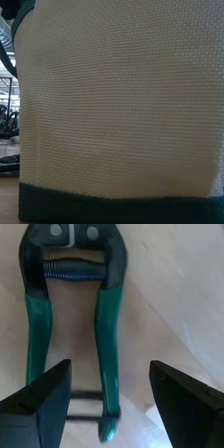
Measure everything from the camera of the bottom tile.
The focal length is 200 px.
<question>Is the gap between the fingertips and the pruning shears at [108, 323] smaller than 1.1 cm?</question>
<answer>No.</answer>
